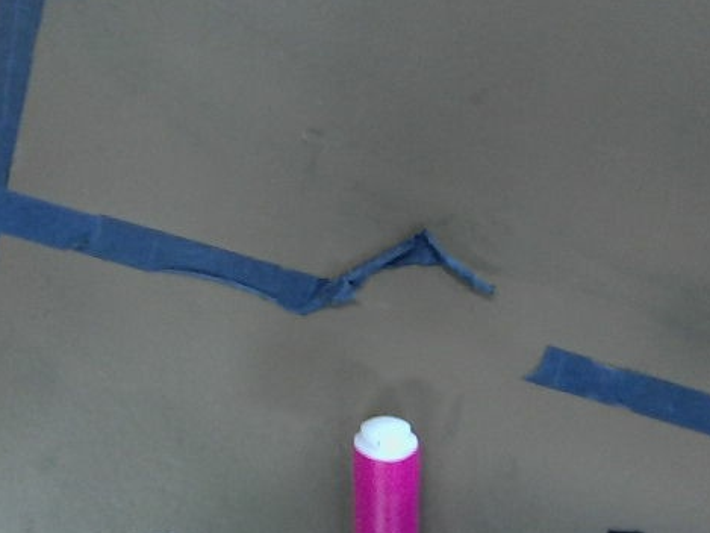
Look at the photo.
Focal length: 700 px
the spot at pixel (318, 37) depth from viewpoint = 0.155 metres
the spot at pixel (395, 317) depth from viewpoint = 0.167 metres
the spot at pixel (109, 243) depth from viewpoint = 0.161 metres
the spot at pixel (236, 477) depth from viewpoint = 0.174 metres
the spot at pixel (311, 339) depth from viewpoint = 0.168 metres
the spot at pixel (330, 406) depth from viewpoint = 0.171 metres
